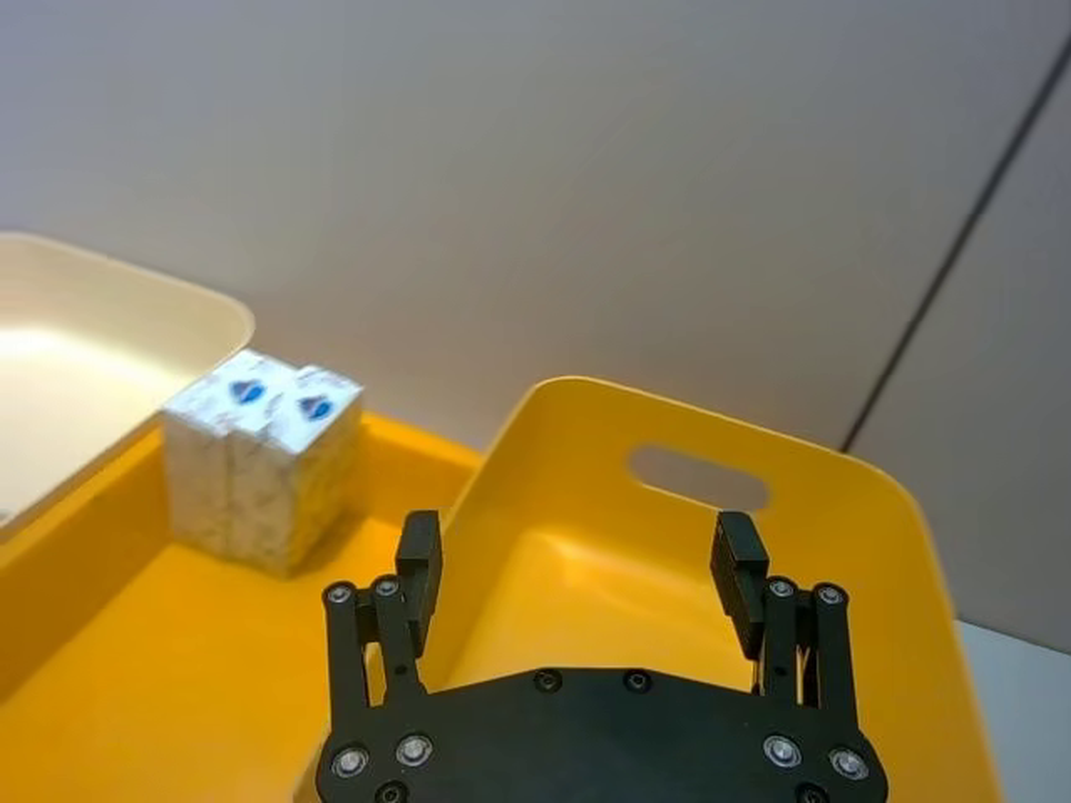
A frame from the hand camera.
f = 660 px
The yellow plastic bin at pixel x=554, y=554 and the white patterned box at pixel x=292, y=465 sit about 7 inches from each other.
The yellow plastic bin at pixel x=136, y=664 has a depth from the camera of 12 inches.
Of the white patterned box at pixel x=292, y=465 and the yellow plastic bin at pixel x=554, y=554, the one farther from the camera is the yellow plastic bin.
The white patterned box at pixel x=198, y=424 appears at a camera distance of 12 inches.
